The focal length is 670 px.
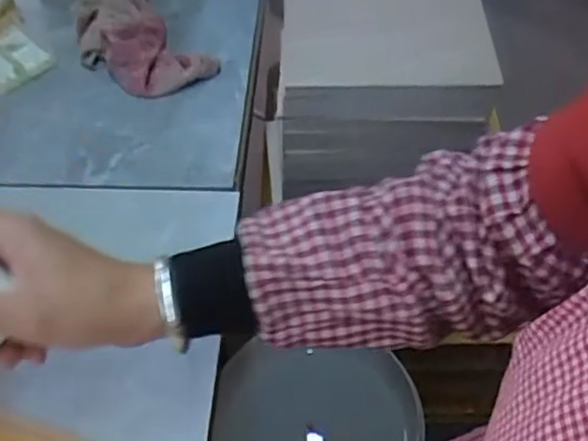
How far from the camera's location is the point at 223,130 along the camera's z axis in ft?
1.99

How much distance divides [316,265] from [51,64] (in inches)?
16.51

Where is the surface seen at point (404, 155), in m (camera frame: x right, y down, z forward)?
(0.109, -0.063, 0.655)

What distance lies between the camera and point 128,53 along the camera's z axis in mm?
638

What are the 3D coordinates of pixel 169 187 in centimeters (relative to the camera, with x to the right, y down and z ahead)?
(-10.3, -2.7, 56.9)

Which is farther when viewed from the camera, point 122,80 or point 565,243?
point 122,80

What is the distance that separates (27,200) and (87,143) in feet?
0.23

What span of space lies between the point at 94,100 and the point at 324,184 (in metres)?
0.23

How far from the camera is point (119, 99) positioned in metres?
0.65

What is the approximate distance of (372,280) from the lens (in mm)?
381

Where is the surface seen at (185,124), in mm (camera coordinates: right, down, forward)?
(-97, -86, 614)

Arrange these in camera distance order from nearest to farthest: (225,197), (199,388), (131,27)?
1. (199,388)
2. (225,197)
3. (131,27)

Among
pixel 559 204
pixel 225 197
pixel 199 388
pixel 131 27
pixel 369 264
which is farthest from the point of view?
pixel 131 27

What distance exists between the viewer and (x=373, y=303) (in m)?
0.38

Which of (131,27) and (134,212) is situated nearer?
(134,212)

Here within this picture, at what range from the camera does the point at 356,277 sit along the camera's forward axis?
38.1cm

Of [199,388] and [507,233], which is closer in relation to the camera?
[507,233]

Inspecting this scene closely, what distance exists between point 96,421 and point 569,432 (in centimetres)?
32.2

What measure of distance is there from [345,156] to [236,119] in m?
0.11

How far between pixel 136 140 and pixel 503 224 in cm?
37.0

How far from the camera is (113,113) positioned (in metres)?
0.63

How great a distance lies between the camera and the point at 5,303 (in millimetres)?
346

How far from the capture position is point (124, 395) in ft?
1.48
